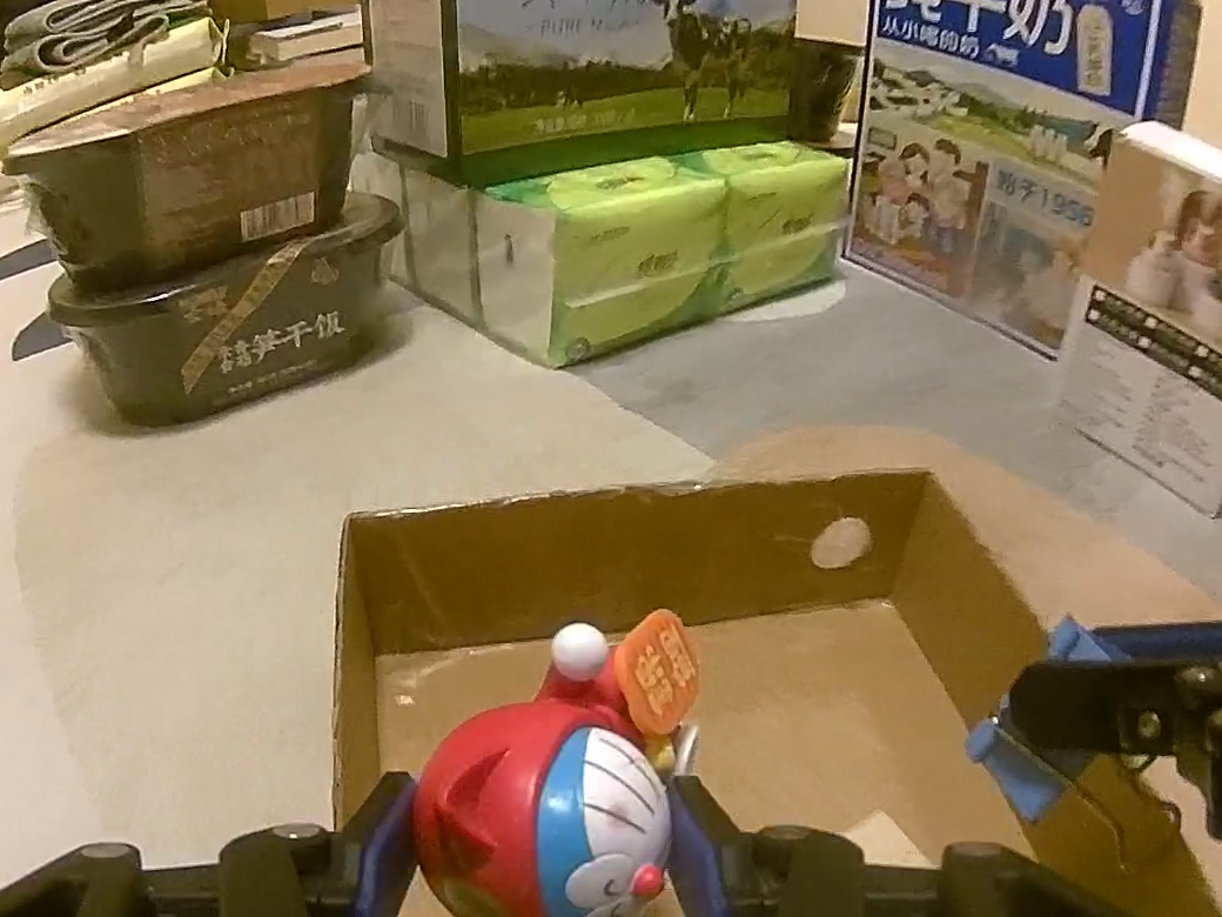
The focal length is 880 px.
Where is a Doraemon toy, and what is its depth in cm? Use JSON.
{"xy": [539, 809], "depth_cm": 12.9}
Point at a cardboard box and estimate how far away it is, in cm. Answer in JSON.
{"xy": [1212, 256], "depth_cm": 33.5}
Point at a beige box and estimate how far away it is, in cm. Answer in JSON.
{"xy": [846, 687], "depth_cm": 30.5}
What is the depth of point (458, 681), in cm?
30.6
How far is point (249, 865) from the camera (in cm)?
9.5
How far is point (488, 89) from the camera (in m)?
0.42
